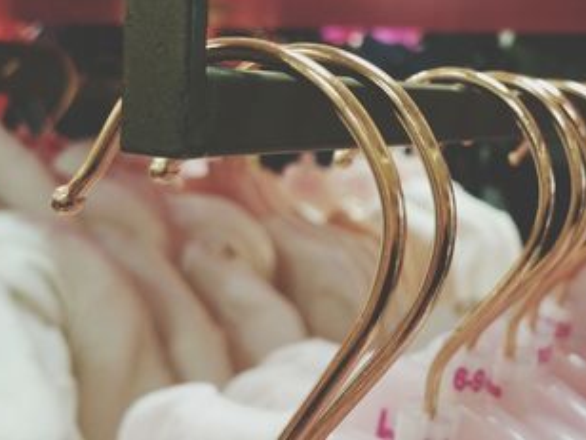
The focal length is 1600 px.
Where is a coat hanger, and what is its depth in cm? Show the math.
Pixel: (529, 248)
Opposite edges: (434, 420), (510, 92)
Apparent span = √((510 − 434)² + (420 − 92)²) = 337 px
Actual span ≈ 7.5 cm
Depth = focal length × actual span / apparent span = 1600 × 7.5 / 337 = 35.6 cm
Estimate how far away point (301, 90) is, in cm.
29.2
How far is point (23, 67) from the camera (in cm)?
52.5
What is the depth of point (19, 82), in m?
0.524
